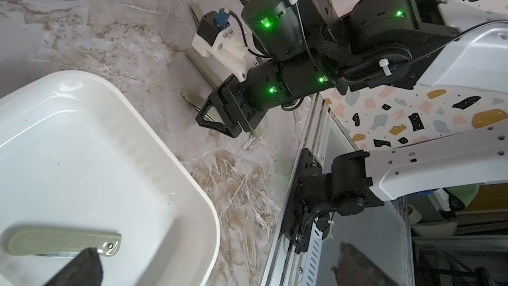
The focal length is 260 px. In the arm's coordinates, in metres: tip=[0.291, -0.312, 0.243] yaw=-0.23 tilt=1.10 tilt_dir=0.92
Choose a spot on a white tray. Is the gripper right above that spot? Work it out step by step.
White tray: at (57, 157)
Where the gripper would land: (76, 258)
Error right in the picture: about -0.040 m
Error up in the picture: about 0.088 m
Picture right, in the arm's axes = (cos(yaw), sin(yaw)) = (cos(-0.23), sin(-0.23)) = (0.974, -0.228)
Picture up, in the arm's axes = (-sin(yaw), cos(yaw)) = (0.228, 0.974)
Move = error right * picture right + error up * picture up = -0.040 * (0.974, -0.228) + 0.088 * (0.228, 0.974) = (-0.019, 0.095) m
Target = tip + move = (0.291, -0.312) + (-0.019, 0.095) = (0.272, -0.217) m
Distance to move = sqrt((-0.019)^2 + 0.095^2) = 0.097 m
Lined up (within 0.02 m)? 0.097 >= 0.02, so no
